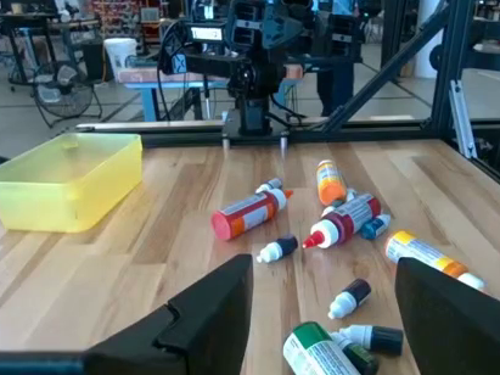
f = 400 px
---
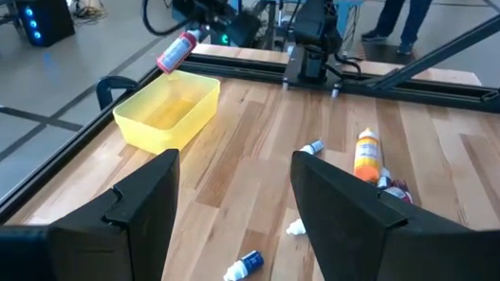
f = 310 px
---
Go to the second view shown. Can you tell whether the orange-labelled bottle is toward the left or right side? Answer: Right
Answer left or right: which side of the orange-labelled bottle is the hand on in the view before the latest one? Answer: Left
